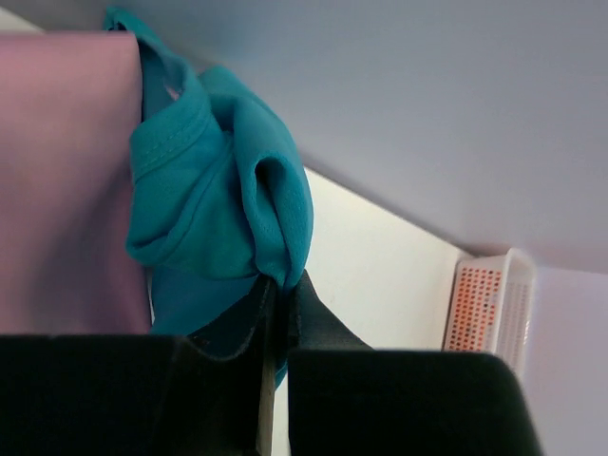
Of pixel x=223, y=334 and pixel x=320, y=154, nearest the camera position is pixel x=223, y=334.
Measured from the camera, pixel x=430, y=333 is 69.2 cm away.
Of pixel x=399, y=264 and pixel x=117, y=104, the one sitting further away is pixel x=399, y=264.
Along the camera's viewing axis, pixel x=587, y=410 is 74.9 cm out.
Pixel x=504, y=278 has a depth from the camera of 67.3 cm.
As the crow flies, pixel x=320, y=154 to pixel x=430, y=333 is 46.2 cm.
